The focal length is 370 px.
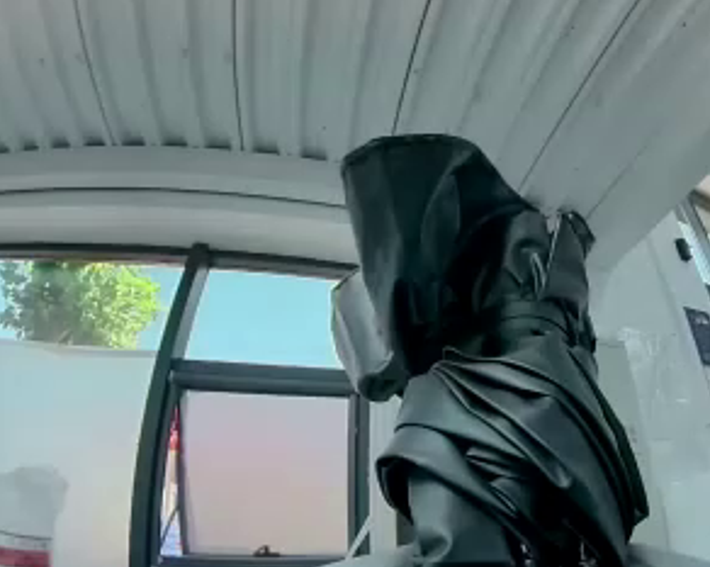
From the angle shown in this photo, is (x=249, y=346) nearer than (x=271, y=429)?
No

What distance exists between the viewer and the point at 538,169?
205.8cm

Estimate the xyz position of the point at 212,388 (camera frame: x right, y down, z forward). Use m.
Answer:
(-0.728, 0.484, 1.900)

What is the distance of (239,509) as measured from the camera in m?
1.68

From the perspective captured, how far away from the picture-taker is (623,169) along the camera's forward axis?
6.148 feet

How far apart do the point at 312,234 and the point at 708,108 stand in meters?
2.19

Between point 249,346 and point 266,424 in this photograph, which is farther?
point 249,346

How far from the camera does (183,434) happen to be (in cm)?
186.7

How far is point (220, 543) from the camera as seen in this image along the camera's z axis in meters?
1.60

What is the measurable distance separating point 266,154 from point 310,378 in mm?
1263

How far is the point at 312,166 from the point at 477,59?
3.401 feet

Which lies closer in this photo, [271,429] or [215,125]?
[271,429]

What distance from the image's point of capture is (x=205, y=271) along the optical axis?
92.04 inches

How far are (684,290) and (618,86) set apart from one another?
1815 mm

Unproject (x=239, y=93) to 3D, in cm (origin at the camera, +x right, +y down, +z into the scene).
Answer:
(-62.0, -94.1, 194.9)

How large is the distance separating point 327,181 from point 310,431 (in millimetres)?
1328

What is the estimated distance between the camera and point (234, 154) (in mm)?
2232

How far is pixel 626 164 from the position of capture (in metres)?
1.84

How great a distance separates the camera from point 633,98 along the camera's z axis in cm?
153.9

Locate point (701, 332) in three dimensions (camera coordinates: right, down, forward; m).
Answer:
(2.545, 0.249, 1.918)

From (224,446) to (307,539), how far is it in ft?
1.99
